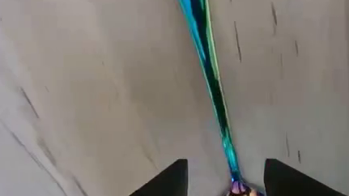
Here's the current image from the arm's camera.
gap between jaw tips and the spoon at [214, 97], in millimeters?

33 millimeters

